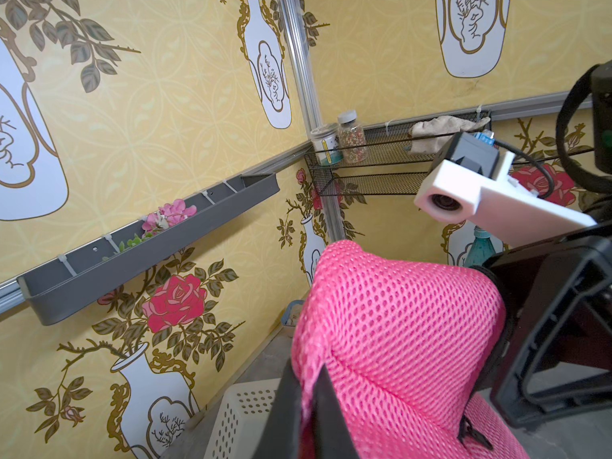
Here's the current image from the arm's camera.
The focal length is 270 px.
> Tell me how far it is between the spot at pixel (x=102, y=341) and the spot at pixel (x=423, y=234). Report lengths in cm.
roughly 79.5 cm
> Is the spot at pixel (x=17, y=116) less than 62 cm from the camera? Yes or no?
yes
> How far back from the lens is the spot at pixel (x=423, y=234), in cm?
About 80.2 cm from the camera.
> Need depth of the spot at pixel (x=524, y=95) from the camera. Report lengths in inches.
Roughly 21.3 in from the viewpoint.
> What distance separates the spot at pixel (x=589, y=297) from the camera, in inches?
Depth: 5.1 in.
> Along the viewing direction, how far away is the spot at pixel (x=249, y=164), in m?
The camera is 0.688 m from the spot at pixel (x=249, y=164).
